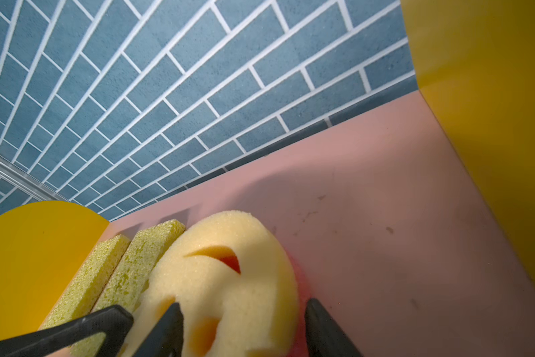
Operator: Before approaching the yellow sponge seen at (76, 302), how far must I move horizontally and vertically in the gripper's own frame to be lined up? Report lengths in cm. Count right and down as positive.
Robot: -18.9, 14.5
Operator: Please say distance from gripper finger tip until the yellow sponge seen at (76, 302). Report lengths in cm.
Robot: 26.5
